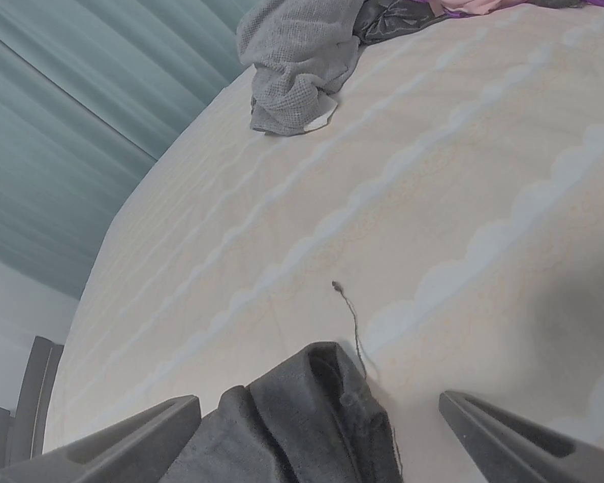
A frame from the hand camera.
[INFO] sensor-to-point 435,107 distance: 6 in.
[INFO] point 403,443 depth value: 3 in.
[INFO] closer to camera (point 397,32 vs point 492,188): Point 492,188.
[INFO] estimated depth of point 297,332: 5 in.
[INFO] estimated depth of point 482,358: 3 in.
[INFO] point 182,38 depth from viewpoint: 41 in.
